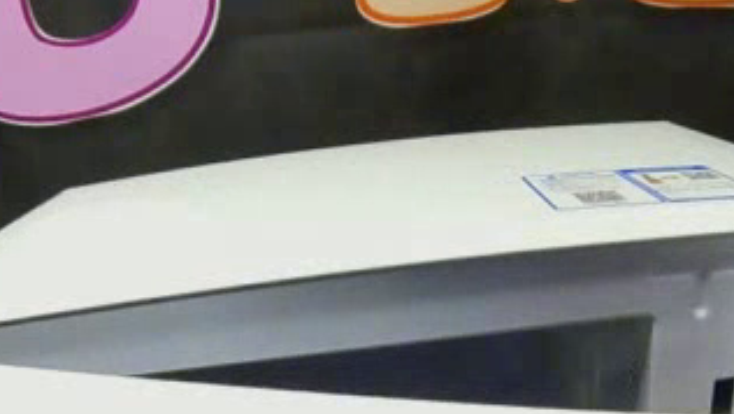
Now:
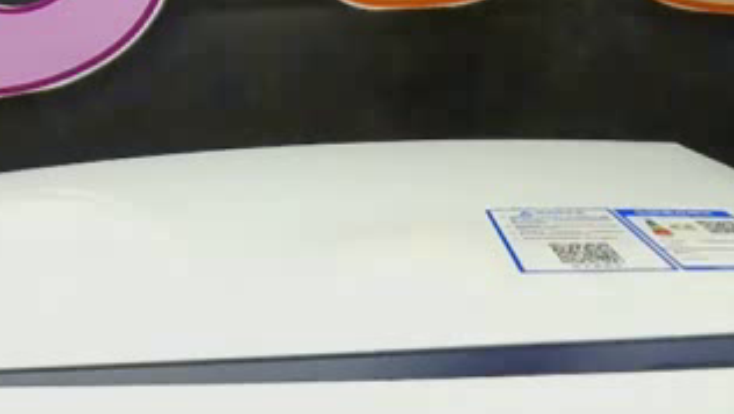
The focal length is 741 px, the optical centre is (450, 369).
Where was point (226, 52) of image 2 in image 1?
[272, 71]
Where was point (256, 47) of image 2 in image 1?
[298, 66]
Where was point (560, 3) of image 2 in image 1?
[557, 10]
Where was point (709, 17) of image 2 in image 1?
[686, 12]
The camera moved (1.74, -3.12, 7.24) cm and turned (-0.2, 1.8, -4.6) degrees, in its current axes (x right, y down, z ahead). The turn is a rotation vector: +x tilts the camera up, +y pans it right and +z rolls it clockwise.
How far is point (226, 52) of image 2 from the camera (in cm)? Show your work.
In image 1: (272, 71)
Lens distortion: too large to triangulate
Depth by eye ≈ 42.4 cm
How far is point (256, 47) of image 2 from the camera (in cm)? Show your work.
In image 1: (298, 66)
Lens distortion: too large to triangulate
Depth by eye ≈ 42.5 cm
